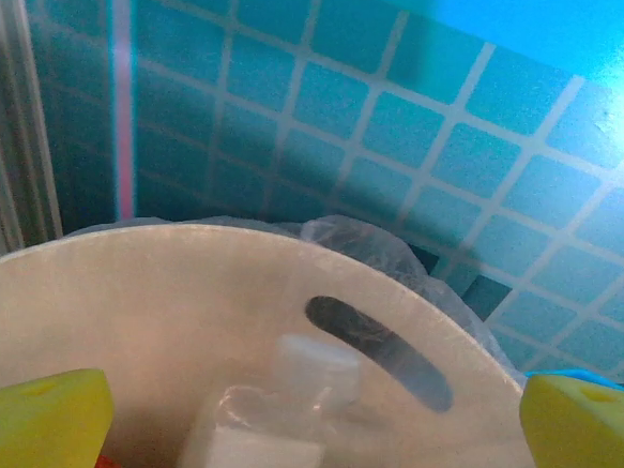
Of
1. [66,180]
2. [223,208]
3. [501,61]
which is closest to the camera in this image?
[501,61]

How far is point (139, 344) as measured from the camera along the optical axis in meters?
0.21

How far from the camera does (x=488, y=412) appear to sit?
181mm

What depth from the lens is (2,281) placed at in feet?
0.50

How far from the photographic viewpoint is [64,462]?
0.08 metres

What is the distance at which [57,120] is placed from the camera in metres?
0.26

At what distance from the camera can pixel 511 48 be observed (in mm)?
169

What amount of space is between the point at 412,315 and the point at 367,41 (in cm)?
12.6

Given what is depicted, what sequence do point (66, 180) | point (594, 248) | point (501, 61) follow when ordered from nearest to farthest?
point (501, 61) → point (594, 248) → point (66, 180)

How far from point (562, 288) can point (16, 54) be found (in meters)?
0.33

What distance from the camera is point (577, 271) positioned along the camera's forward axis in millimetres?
213

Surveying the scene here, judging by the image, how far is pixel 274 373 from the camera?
247 millimetres

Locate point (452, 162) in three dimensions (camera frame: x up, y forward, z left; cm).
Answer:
(3.5, 20.2, -6.8)

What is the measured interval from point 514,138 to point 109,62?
0.21 meters

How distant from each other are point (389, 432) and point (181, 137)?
0.669ft

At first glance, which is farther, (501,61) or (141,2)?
(141,2)

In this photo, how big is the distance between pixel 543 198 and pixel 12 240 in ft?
1.13

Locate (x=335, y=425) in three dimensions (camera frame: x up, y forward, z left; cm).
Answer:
(-11.0, 23.7, -1.4)

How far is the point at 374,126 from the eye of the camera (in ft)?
0.67

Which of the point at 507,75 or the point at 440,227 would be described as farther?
the point at 440,227

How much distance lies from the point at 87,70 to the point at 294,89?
126mm

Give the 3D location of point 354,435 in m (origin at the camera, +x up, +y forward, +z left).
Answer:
(-0.115, 0.235, -0.024)
